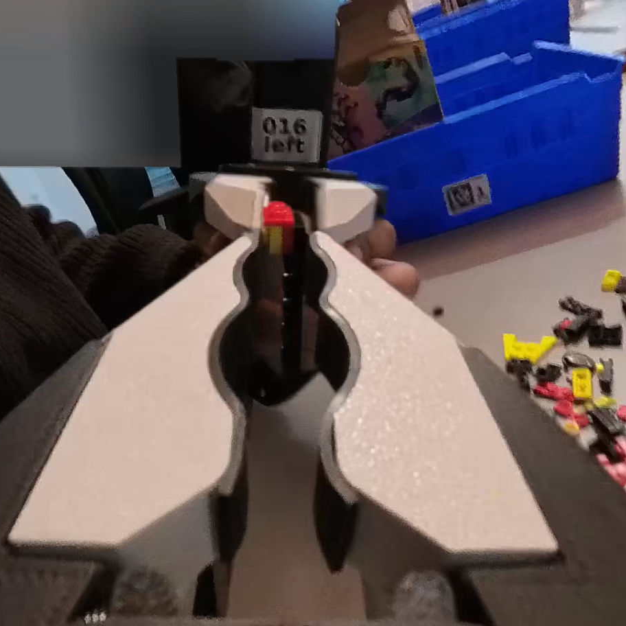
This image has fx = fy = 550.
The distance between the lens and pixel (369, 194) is 21.8 centimetres.
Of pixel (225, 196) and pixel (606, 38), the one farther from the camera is pixel (606, 38).
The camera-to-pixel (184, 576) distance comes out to 7.5 centimetres.
